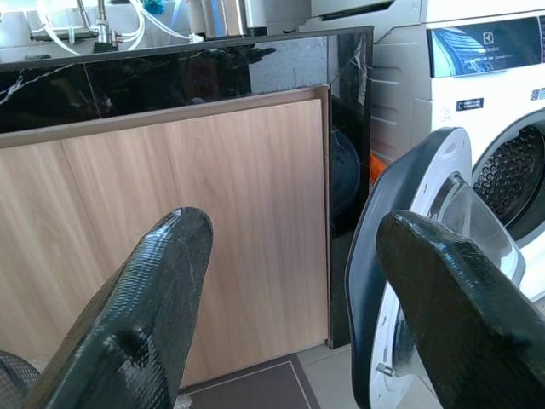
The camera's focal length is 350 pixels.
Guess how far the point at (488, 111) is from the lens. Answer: Around 63.2cm
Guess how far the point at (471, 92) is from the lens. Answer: Around 60.3cm
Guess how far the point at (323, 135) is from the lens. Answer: Around 69.3cm
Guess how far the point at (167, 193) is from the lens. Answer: Around 63.5cm
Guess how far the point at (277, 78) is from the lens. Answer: Around 61.4cm
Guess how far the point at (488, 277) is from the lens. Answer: Around 6.5cm
